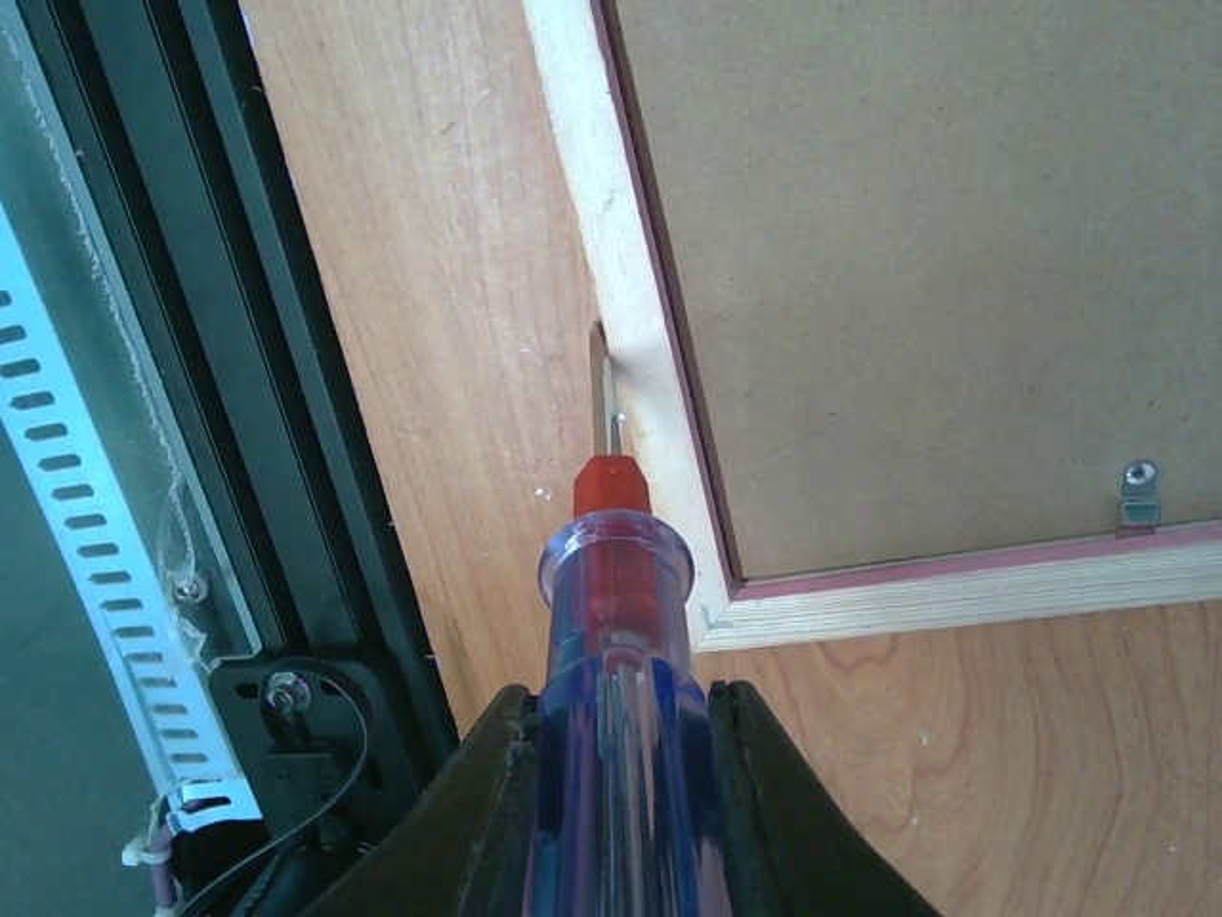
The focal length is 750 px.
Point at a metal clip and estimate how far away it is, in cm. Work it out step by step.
Location: (1138, 482)
Edges: (1138, 533), (1143, 458)
Size in pixels = √((1143 - 1138)² + (533 - 458)²) = 75 px
Physical size ≈ 1.9 cm
Depth = focal length · physical size / size in pixels = 750 · 1.9 / 75 = 19.0 cm
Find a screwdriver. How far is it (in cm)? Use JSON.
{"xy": [625, 839], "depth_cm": 7.7}
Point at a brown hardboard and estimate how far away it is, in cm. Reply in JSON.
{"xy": [936, 214], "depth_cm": 17.4}
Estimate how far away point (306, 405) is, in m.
0.23
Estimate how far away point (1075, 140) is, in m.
0.16
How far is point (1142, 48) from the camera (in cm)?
15.5
